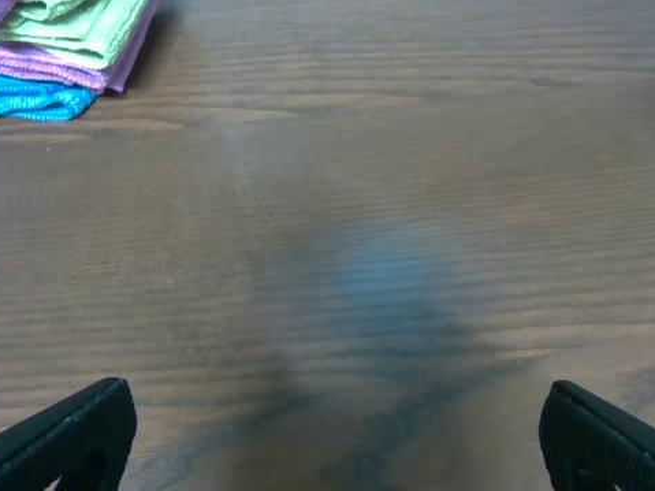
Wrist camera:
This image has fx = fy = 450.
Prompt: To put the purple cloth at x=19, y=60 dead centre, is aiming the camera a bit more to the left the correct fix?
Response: Yes.

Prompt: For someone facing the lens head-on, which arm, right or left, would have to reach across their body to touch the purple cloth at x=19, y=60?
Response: Left.

